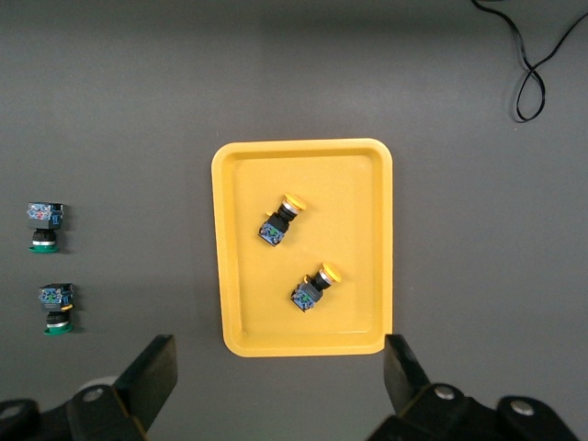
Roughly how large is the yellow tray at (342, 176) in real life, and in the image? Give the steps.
Real size ≈ 33.3 cm
Opposite edges: (301, 140), (307, 355)
Size in the image = √((307 - 301)² + (355 - 140)²) = 215 px
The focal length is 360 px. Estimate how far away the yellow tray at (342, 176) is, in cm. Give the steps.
Depth = focal length × real size / size in the image = 360 × 33.3 / 215 = 55.8 cm
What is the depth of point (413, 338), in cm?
58.4
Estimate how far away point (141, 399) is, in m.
0.120
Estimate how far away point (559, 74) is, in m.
0.523
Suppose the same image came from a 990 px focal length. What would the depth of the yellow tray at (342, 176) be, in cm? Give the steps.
Depth = focal length × real size / size in the image = 990 × 33.3 / 215 = 153.3 cm
